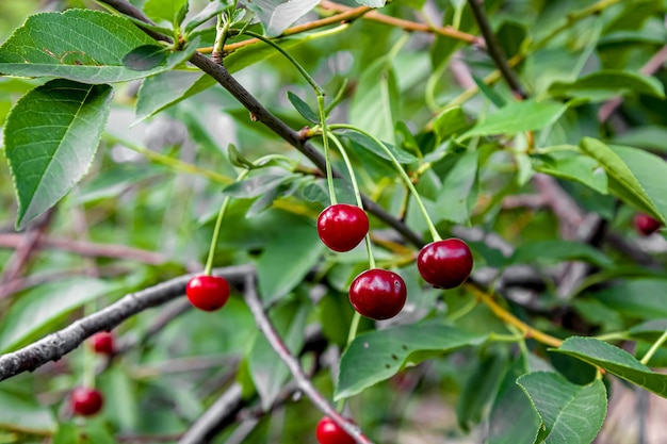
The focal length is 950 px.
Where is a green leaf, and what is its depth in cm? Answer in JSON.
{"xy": [395, 352], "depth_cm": 32.3}
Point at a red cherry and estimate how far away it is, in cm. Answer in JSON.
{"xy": [377, 294], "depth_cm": 28.3}
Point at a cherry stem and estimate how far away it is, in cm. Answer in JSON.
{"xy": [400, 171], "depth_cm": 30.2}
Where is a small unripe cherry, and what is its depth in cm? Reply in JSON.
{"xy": [208, 292], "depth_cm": 34.4}
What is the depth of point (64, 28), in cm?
26.8
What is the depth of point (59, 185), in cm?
26.2
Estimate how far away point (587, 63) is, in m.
0.44
